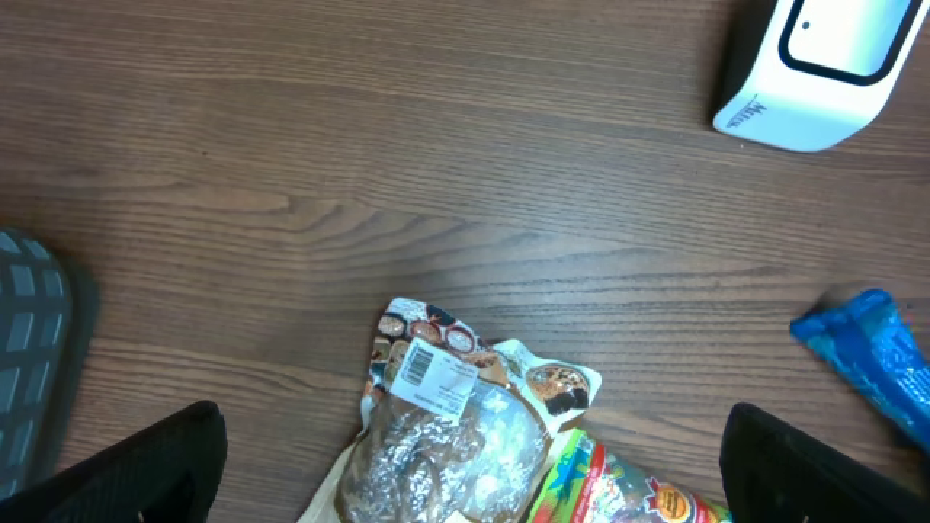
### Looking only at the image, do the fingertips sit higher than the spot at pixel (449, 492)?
yes

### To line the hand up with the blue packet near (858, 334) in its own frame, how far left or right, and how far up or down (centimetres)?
27.2 cm to the right, 11.5 cm down

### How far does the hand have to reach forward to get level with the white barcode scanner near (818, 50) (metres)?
about 0.256 m

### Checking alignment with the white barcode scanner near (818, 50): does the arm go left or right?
right

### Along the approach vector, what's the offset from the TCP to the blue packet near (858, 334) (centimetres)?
about 19.9 cm

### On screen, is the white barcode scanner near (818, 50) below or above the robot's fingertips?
above

